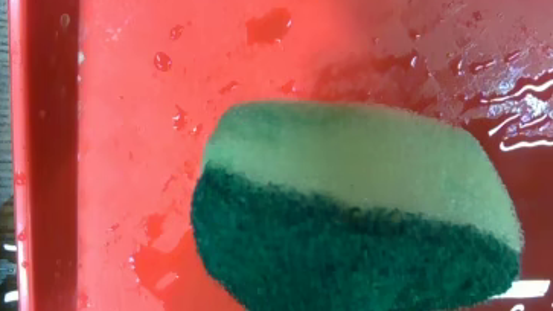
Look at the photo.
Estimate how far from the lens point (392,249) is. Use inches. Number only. 2.7
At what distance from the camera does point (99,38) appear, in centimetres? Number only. 14.3
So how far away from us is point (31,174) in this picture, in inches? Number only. 5.6
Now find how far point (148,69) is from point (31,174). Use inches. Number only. 1.7
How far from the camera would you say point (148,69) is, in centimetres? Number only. 14.9
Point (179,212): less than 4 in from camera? No
